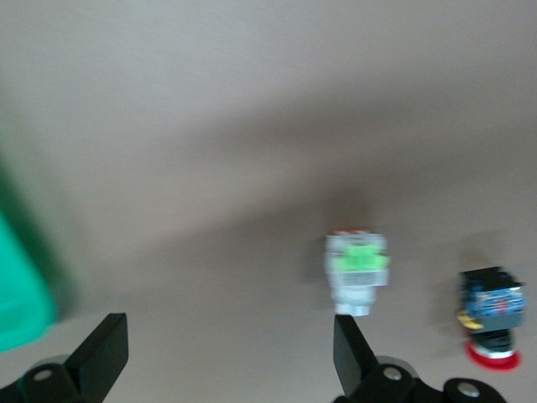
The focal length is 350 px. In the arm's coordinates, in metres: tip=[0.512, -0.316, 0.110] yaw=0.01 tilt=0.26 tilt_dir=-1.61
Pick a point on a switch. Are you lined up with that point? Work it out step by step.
Switch: at (357, 272)
Where the gripper would land: (242, 217)
Offset right in the image ≈ 0.085 m
Offset up in the image ≈ -0.033 m
Image right, in the arm's axes = (cos(yaw), sin(yaw)) = (cos(0.01), sin(0.01)) = (1.000, 0.010)
Image up, in the arm's axes = (-sin(yaw), cos(yaw)) = (-0.010, 1.000)
Move = offset right × image right + offset up × image up = 0.085 × (1.000, 0.010) + (-0.033) × (-0.010, 1.000) = (0.085, -0.032) m
New position = tip + move = (0.512, -0.316) + (0.085, -0.032) = (0.597, -0.348) m
Length of the move = √(0.085² + (-0.032)²) = 0.091 m
Lined up (within 0.02 m)? 0.091 ≥ 0.02, so no
